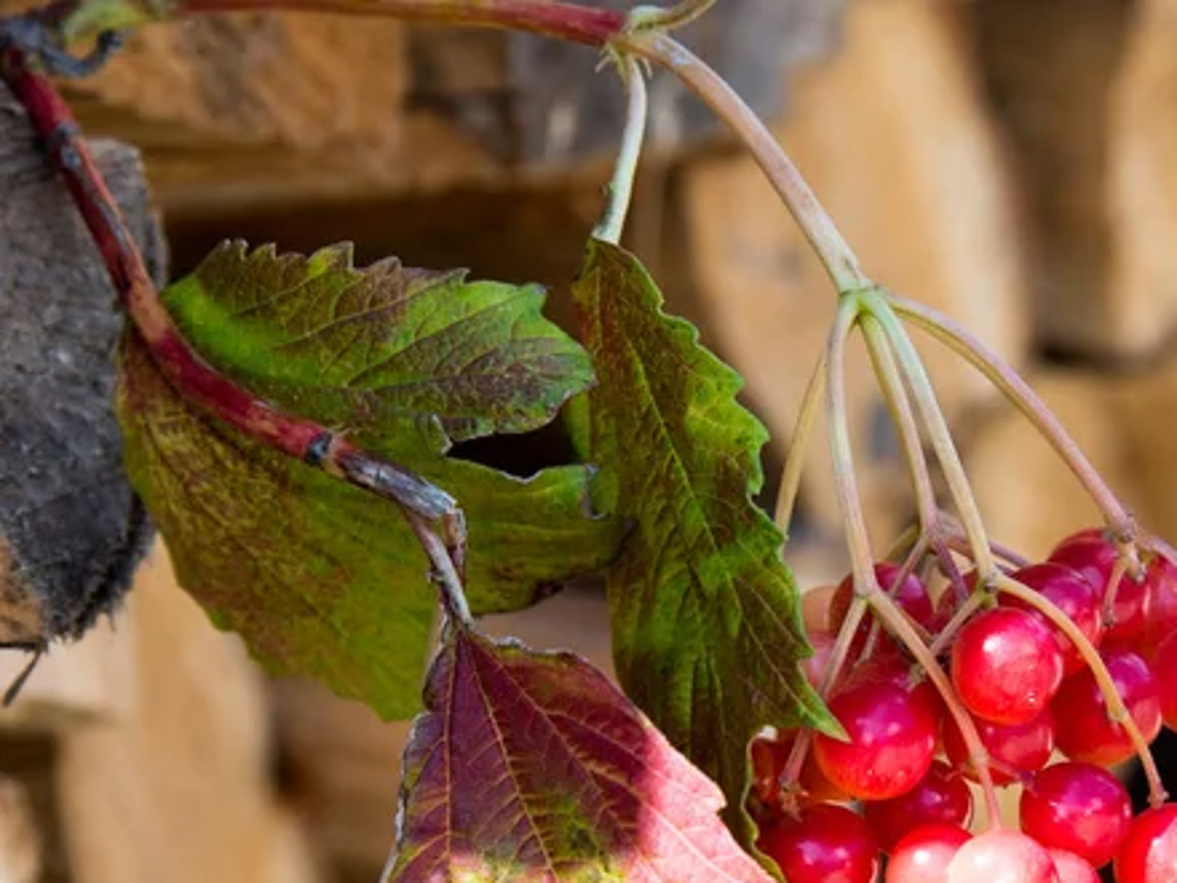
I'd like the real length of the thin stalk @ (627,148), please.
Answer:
0.014 m
